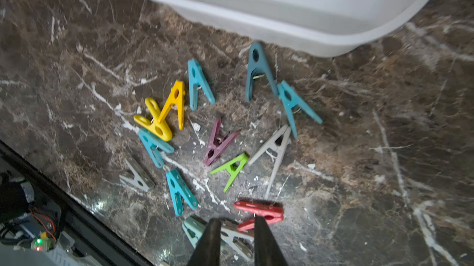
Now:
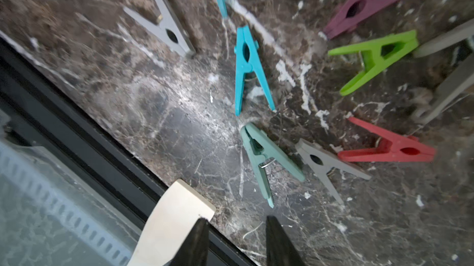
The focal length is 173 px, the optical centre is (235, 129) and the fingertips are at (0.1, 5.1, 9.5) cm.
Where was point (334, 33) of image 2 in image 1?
[207, 164]
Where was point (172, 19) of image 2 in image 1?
[139, 175]
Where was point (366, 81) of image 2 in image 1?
[231, 182]
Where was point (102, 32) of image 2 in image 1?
[113, 184]
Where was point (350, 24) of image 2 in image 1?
[212, 159]
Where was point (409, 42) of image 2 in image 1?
[241, 160]
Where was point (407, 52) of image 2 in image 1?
[243, 165]
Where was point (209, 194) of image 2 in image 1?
out of view
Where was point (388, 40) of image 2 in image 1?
[232, 161]
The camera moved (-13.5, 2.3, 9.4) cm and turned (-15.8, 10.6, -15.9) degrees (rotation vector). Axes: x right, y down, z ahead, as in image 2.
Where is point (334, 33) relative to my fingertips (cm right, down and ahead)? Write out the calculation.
Same point in image 1: (207, 164)
Lens distortion: small
Without the rotation = (207, 164) rotated by (15.8, -10.6, 15.9) degrees = (171, 103)
Shift in x = 171 − 334 = -163 px
Pixels from centre = 171 − 235 = -64 px
Depth = (focal length × move right − pixels from centre × move ahead) ÷ shift = (173 × (-13.5) − (-64) × 9.4) ÷ (-163) = (-2335.5 − (-601.6)) ÷ (-163) = -1733.9 ÷ (-163) = 10.6 cm
Right of the camera ≈ 6.0 cm
Down from the camera ≈ -5.5 cm
Offset = (right, down, depth) − fingertips = (6.0, -5.5, 10.6) − (0.1, 5.1, 9.5) = (5.9, -10.6, 1.1) cm
Between the fingers? no
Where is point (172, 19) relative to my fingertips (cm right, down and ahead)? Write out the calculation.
Same point in image 1: (139, 175)
Lens distortion: small
Without the rotation = (139, 175) rotated by (15.8, -10.6, 15.9) degrees = (90, 94)
Shift in x = 90 − 172 = -82 px
Pixels from centre = 90 − 235 = -145 px
Depth = (focal length × move right − pixels from centre × move ahead) ÷ shift = (173 × (-13.5) − (-145) × 9.4) ÷ (-82) = (-2335.5 − (-1363)) ÷ (-82) = -972.5 ÷ (-82) = 11.9 cm
Right of the camera ≈ -4.4 cm
Down from the camera ≈ -7.0 cm
Offset = (right, down, depth) − fingertips = (-4.4, -7.0, 11.9) − (0.1, 5.1, 9.5) = (-4.5, -12.1, 2.4) cm
Between the fingers? no
